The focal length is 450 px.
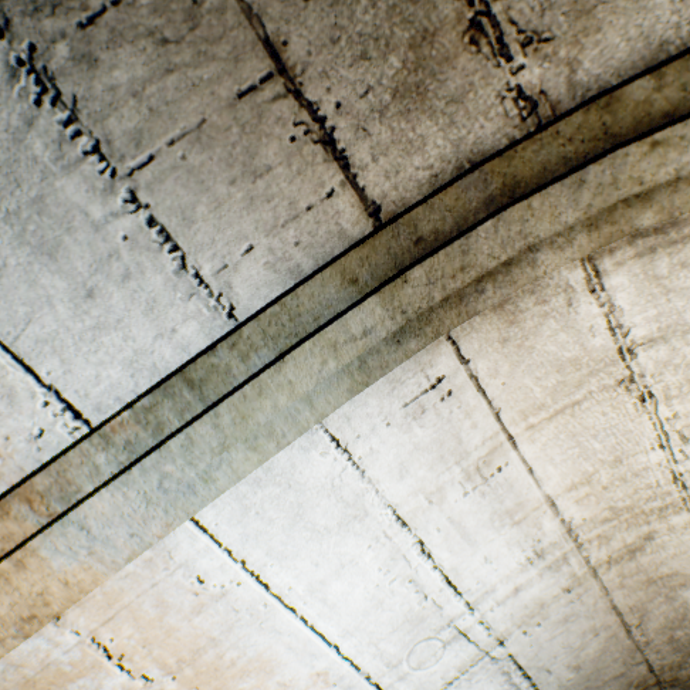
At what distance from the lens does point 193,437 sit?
2.85 feet

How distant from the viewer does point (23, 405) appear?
2.73 ft

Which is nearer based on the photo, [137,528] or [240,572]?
[137,528]

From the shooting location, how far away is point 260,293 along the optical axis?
87 centimetres

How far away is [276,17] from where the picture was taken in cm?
69

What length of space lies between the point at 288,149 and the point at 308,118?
64 mm

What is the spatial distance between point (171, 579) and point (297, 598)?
0.30 meters

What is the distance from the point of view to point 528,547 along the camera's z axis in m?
1.28

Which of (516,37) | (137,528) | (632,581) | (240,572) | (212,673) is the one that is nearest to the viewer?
(516,37)

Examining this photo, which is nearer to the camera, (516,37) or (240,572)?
(516,37)

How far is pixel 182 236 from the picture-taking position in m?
0.80

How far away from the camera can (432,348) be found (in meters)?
0.99

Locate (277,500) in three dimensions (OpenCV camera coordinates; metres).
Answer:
(-0.15, 0.34, 1.04)

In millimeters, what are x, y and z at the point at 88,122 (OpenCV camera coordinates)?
(-410, -358, 704)

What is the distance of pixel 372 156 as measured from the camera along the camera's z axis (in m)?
0.80

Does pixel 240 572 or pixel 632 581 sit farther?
pixel 632 581

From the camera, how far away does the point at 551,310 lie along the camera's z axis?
98 centimetres

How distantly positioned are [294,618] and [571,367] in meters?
0.89

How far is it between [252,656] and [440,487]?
2.00 ft

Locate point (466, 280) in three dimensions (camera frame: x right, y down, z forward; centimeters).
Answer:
(23, -13, 86)

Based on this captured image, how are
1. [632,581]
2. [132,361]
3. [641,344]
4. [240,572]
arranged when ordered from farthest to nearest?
[632,581], [240,572], [641,344], [132,361]

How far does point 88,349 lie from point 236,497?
16.9 inches

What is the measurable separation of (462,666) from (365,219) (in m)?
1.31
